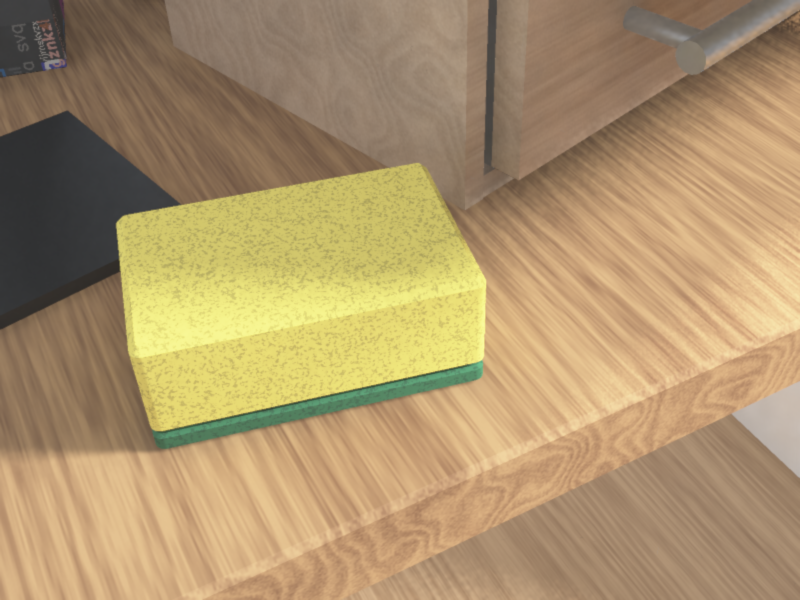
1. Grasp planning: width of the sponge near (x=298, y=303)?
approximately 0.089 meters
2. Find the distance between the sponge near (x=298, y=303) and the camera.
approximately 0.246 meters
